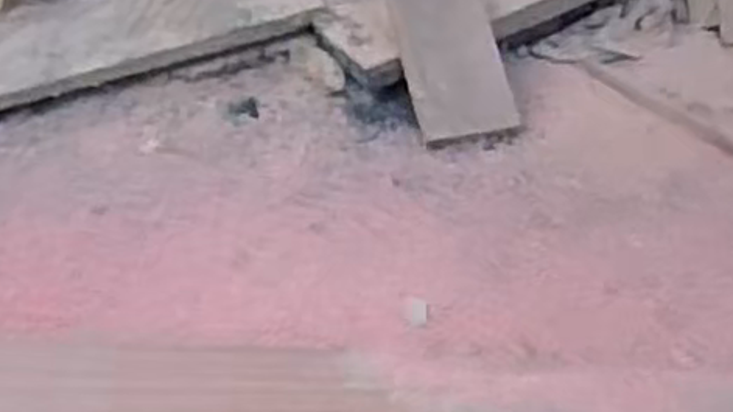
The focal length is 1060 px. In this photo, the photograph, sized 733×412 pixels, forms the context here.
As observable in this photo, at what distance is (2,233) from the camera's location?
1110 mm

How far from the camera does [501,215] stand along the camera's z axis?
3.393 ft

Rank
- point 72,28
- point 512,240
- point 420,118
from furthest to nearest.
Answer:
point 72,28
point 420,118
point 512,240

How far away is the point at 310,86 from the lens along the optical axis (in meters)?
1.23

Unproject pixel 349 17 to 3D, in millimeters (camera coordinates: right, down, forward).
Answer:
(-20, -223, 1251)

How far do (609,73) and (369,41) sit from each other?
0.907 ft

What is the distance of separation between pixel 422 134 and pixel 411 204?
4.21 inches

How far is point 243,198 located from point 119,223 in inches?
5.06

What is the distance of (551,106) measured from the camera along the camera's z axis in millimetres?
1160

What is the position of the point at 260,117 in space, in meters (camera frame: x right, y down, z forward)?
(-0.119, -0.101, 1.208)

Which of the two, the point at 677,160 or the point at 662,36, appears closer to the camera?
the point at 677,160

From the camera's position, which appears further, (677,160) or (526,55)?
(526,55)

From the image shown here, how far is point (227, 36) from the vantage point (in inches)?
50.22

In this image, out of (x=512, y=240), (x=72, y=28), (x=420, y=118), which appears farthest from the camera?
(x=72, y=28)

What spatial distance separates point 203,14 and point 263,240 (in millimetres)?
376

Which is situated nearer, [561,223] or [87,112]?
[561,223]

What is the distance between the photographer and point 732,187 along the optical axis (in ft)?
3.45

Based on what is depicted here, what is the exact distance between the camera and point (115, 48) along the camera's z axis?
49.97 inches

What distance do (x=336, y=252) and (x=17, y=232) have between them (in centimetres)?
33.7

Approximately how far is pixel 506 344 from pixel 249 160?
14.57 inches

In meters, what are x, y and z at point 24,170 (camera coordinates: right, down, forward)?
(-0.367, -0.039, 1.163)

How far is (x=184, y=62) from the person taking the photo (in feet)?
4.13

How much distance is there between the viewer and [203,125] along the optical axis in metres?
1.20
